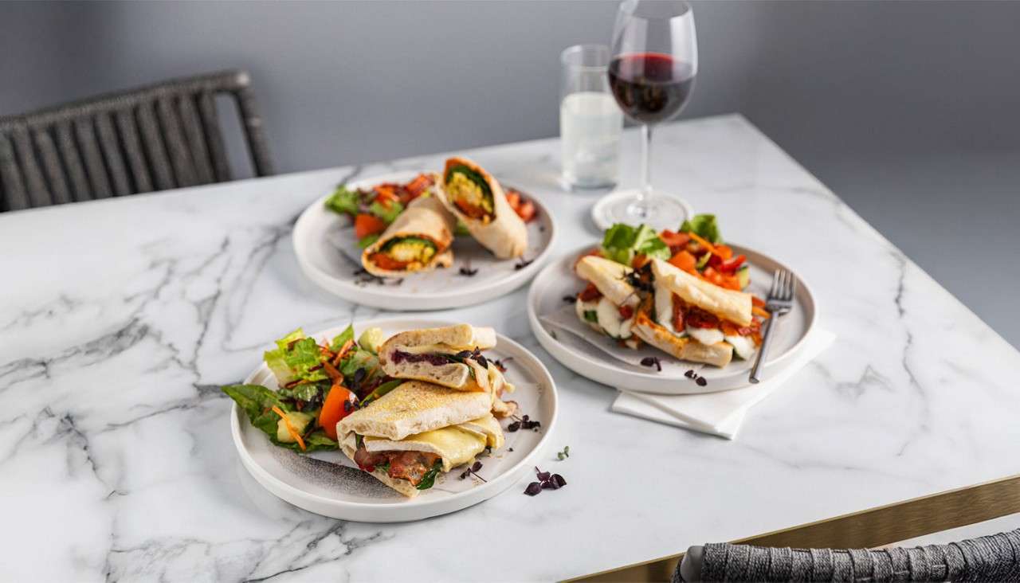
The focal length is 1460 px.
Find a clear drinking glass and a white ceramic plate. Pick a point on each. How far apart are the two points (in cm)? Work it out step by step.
Clear drinking glass: at (589, 119), depth ≈ 159.7 cm
White ceramic plate: at (371, 495), depth ≈ 113.4 cm
Offset in the image plane ≈ 39.8 cm
Depth offset = 159.7 − 113.4 = 46.3 cm
Total distance = √(offset in the image plane² + depth offset²) = √(39.8² + 46.3²) = 61.1 cm
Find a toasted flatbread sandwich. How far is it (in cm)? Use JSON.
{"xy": [418, 433], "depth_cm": 113.1}
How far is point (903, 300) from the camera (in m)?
1.390
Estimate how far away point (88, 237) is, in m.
1.555
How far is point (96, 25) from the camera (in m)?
2.113
